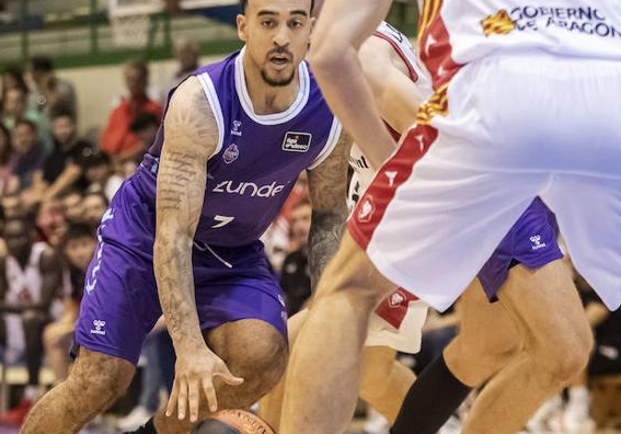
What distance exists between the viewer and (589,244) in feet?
14.9

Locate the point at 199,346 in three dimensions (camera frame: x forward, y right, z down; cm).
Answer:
(530, -29, 34)

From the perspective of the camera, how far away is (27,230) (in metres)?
15.3

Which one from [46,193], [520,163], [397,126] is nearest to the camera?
[520,163]

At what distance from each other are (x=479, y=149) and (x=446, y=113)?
5.3 inches

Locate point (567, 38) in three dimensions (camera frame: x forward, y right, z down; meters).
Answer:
(4.41, 0.56, -0.39)

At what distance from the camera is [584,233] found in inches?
179

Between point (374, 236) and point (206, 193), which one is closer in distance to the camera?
point (374, 236)

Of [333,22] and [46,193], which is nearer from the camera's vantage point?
[333,22]

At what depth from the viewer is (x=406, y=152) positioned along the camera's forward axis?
4.47 metres

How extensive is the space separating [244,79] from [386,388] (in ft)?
5.07

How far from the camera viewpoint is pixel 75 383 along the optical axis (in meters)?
5.85

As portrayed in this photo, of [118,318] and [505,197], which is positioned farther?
[118,318]

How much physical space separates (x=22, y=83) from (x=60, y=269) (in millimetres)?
4082

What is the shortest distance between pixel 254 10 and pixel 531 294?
1.13 meters

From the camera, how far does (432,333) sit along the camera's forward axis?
1335 cm

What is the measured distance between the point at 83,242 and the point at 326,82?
32.5 feet

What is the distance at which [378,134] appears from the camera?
459 centimetres

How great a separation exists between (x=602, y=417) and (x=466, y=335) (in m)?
8.20

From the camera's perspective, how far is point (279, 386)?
21.5ft

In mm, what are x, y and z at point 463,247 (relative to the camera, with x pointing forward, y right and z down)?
(4436, 334, 66)

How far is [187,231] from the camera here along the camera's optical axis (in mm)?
5615

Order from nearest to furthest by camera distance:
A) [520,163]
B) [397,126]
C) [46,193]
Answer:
1. [520,163]
2. [397,126]
3. [46,193]
